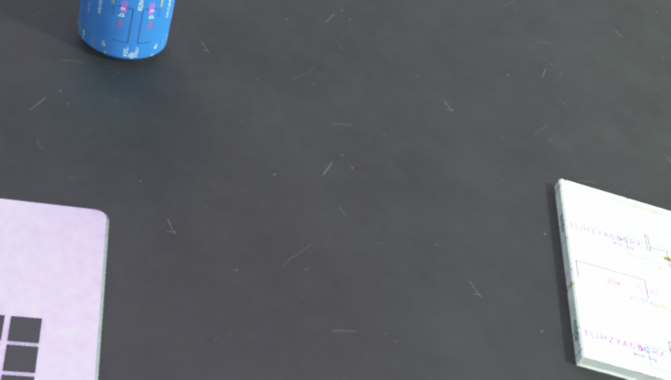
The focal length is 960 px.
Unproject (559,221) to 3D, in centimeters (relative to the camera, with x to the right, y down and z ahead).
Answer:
(17.0, 2.4, 72.7)

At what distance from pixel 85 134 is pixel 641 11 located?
2.185 ft

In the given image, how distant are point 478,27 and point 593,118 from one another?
14.6 centimetres

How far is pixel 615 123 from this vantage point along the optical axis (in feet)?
2.820

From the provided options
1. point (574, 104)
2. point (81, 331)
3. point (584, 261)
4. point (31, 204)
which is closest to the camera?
point (81, 331)

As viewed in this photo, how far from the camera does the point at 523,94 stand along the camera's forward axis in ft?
2.789

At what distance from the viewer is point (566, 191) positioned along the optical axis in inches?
29.24

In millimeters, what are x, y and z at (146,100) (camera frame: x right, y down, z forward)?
(-137, -65, 693)

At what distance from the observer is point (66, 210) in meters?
0.576

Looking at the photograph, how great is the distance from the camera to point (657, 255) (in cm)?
71.6

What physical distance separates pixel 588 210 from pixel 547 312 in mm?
117

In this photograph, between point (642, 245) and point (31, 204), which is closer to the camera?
point (31, 204)

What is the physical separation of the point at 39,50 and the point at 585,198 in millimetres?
428

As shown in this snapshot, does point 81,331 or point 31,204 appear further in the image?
point 31,204

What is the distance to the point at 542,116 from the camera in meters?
0.832

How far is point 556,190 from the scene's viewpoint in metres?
0.752

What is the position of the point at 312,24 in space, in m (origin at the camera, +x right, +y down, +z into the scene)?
(-0.020, -0.144, 0.835)

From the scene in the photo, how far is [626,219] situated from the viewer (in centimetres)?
73.8

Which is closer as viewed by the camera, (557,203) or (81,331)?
(81,331)

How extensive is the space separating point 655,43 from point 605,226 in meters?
0.355

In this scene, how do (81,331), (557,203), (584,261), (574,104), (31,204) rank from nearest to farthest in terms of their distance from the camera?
(81,331)
(31,204)
(584,261)
(557,203)
(574,104)

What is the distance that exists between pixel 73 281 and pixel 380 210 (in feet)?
0.754

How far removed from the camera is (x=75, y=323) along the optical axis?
0.518 m
